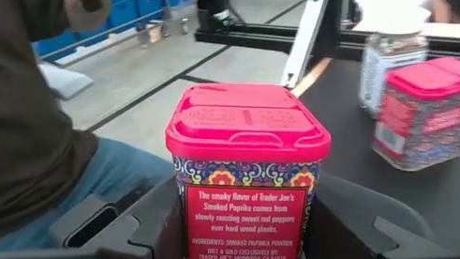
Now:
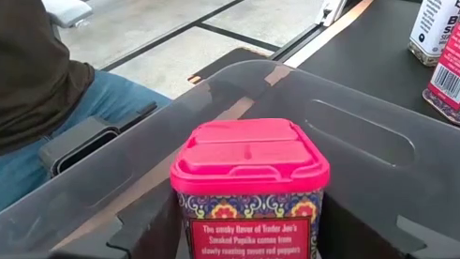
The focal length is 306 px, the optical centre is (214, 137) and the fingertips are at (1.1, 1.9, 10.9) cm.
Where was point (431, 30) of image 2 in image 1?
[374, 91]
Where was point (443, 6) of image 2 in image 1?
[378, 73]
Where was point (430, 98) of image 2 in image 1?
[378, 150]
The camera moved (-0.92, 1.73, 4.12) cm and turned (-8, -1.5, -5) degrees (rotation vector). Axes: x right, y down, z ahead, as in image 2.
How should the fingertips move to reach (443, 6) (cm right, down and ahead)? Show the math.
Same point in image 1: (378, 73)
Lens distortion: small
Without the rotation = (378, 73) rotated by (8, 1.5, 5) degrees = (402, 41)
Shift in x = 402 − 443 = -41 px
Pixels from centre = 402 − 214 = 188 px
Depth = (focal length × move right − pixels from centre × move ahead) ÷ shift = (306 × (-0.92) − 188 × 4.12) ÷ (-41) = (-281.52 − 774.56) ÷ (-41) = -1056.08 ÷ (-41) = 25.8 cm
Right of the camera ≈ 19.6 cm
Down from the camera ≈ -11.3 cm
Offset = (right, down, depth) − fingertips = (19.6, -11.3, 25.8) − (1.1, 1.9, 10.9) = (18.5, -13.2, 14.9) cm
Between the fingers? no
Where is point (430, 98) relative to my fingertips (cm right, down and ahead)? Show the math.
Same point in image 1: (378, 150)
Lens distortion: small
Without the rotation = (378, 150) rotated by (8, 1.5, 5) degrees = (389, 122)
Shift in x = 389 − 430 = -41 px
Pixels from centre = 389 − 214 = 175 px
Depth = (focal length × move right − pixels from centre × move ahead) ÷ shift = (306 × (-0.92) − 175 × 4.12) ÷ (-41) = (-281.52 − 721) ÷ (-41) = -1002.52 ÷ (-41) = 24.5 cm
Right of the camera ≈ 17.6 cm
Down from the camera ≈ -3.2 cm
Offset = (right, down, depth) − fingertips = (17.6, -3.2, 24.5) − (1.1, 1.9, 10.9) = (16.5, -5.1, 13.6) cm
Between the fingers? no
